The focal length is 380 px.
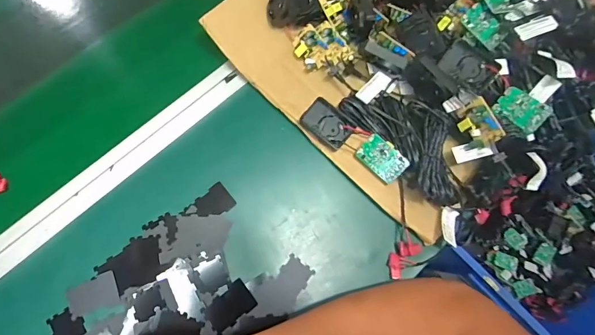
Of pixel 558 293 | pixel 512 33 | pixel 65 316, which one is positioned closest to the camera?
pixel 65 316

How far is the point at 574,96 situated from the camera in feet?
1.49

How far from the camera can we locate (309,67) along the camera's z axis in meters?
0.48

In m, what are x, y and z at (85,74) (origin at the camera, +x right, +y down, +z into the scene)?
(-0.292, -0.127, 0.489)

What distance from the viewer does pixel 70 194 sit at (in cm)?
41.9

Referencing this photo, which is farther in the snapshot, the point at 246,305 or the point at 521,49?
the point at 521,49

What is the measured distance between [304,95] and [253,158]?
106 millimetres

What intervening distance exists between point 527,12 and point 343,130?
0.26 meters

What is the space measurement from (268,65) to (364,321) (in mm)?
308

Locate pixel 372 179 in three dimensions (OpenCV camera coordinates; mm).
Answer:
(85, 13, 456)

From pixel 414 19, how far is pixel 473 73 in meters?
0.09

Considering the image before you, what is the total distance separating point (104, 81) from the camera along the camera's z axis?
0.50 m

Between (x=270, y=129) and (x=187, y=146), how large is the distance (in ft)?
0.33

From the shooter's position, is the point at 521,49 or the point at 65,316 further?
the point at 521,49

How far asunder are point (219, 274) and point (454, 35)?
40.5 centimetres

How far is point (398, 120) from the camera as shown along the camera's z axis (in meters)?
0.45

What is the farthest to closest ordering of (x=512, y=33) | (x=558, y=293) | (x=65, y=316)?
(x=558, y=293) > (x=512, y=33) > (x=65, y=316)

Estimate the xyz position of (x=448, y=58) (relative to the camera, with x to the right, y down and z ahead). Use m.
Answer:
(0.173, -0.127, 0.458)

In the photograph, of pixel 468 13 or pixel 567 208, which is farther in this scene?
pixel 567 208

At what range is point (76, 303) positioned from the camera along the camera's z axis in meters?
0.39

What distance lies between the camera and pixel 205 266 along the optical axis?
0.41 m

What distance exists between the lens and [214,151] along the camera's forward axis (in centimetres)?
44.7

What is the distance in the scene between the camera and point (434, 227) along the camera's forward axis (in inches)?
17.68
